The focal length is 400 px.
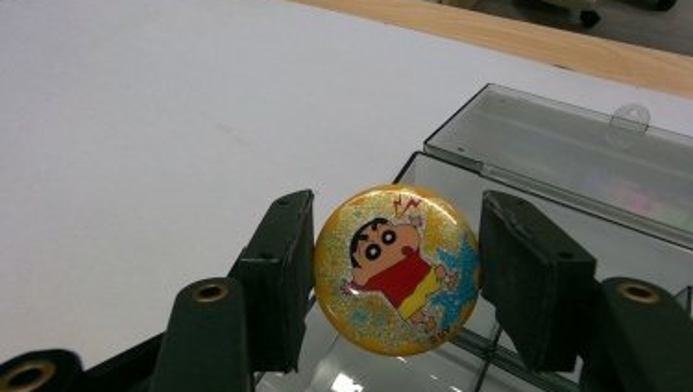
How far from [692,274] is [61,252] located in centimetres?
29.5

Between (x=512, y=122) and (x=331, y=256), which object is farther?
(x=512, y=122)

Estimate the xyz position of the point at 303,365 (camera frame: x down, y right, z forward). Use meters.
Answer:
(0.070, -0.017, 0.167)

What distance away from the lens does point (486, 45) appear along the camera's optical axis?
1.156 ft

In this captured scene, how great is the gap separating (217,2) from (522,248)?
41.4cm

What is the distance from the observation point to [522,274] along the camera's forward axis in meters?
0.075

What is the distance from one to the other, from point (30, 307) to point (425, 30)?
357mm

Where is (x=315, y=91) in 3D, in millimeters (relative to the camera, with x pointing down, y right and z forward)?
(-75, -22, 291)

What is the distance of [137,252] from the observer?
0.212 metres

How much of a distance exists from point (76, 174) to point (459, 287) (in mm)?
257

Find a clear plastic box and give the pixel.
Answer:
(608, 159)

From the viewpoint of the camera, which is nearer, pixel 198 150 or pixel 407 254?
pixel 407 254

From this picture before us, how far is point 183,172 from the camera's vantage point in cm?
24.8

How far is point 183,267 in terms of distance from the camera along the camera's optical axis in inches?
8.05

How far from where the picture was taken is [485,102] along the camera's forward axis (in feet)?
0.863

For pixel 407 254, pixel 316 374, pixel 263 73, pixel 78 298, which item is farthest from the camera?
pixel 263 73

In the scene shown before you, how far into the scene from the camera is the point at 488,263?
0.088m

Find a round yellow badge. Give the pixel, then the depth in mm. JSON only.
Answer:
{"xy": [396, 269], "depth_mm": 90}

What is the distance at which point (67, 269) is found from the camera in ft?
0.687
